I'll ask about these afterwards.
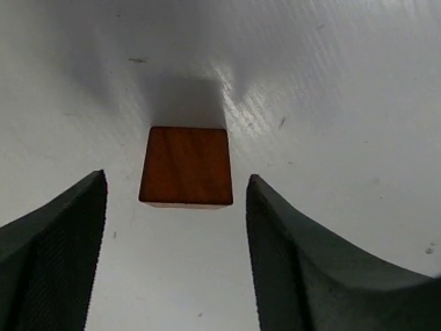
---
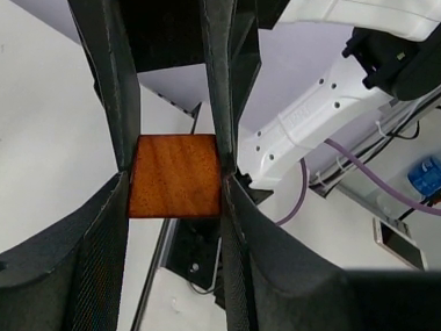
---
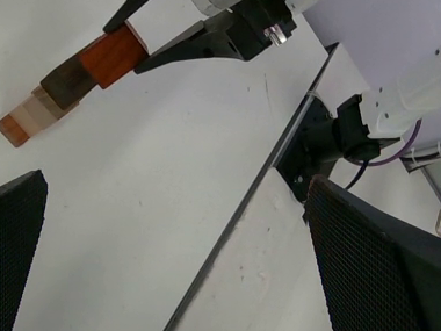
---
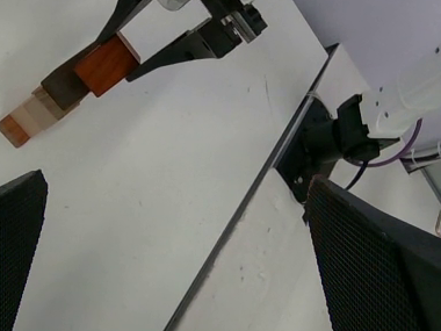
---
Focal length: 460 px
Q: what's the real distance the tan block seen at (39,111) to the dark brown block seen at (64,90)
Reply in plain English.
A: It comes to 4.9 cm.
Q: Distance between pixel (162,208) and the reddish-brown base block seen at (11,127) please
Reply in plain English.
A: They're about 19.4 cm apart.
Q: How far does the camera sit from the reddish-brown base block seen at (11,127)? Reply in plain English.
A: It's about 40.9 cm away.
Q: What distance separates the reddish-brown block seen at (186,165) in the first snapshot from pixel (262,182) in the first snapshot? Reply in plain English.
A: Approximately 3.5 cm.
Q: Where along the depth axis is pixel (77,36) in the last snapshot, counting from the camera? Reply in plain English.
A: Depth: 49.4 cm.
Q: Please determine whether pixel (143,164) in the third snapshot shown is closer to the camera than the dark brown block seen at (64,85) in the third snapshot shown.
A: nope
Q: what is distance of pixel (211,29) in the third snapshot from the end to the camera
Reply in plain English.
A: Around 16.1 cm.
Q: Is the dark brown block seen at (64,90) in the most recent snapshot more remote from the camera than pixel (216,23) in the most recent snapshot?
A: yep
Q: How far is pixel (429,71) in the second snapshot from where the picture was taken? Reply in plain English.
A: I'd say 45.7 cm.
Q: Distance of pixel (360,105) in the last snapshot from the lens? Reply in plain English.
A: Close to 63.8 cm.
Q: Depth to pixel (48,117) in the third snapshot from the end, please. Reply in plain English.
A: Pixel (48,117) in the third snapshot from the end sits about 64.3 cm away.
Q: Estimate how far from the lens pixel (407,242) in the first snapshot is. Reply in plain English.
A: Roughly 21.7 cm.
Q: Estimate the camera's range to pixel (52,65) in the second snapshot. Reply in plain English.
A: Somewhere near 71.2 cm.
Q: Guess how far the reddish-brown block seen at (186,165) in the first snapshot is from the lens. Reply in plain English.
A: Roughly 16.0 cm from the viewpoint.
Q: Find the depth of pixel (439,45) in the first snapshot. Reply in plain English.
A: 15.6 cm or so.
